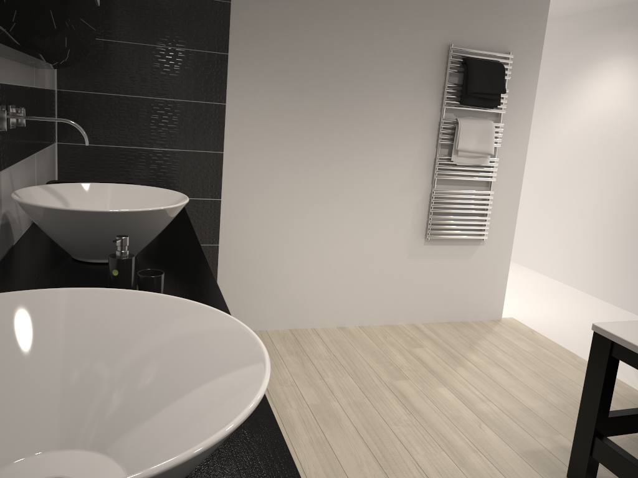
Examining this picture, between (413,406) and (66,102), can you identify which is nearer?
(413,406)

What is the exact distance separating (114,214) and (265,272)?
74.2 inches

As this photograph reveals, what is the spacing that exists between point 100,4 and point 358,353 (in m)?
2.42

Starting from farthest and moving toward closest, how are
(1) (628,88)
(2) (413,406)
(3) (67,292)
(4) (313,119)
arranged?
(1) (628,88), (4) (313,119), (2) (413,406), (3) (67,292)

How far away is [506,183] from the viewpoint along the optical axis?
153 inches

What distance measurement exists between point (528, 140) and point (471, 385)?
1805 mm

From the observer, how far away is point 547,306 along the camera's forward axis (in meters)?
4.56

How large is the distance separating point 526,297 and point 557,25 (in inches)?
108

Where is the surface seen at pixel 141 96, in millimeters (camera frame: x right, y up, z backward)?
(-981, 685, -3046)

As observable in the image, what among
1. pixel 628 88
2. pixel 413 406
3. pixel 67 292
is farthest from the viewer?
pixel 628 88

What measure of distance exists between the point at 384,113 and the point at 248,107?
87cm

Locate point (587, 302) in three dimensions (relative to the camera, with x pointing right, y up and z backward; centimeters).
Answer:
(232, -70, -477)

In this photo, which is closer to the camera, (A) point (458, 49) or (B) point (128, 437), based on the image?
(B) point (128, 437)

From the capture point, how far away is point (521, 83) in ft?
12.4

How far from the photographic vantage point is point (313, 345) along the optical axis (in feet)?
11.1

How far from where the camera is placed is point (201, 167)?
10.6 ft

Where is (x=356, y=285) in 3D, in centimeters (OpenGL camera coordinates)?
(25, -44, -370)

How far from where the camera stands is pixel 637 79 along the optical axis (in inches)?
179

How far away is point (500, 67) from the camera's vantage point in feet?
11.7

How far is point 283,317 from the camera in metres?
3.58

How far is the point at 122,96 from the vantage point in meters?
3.01

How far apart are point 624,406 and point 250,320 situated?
2.17 m
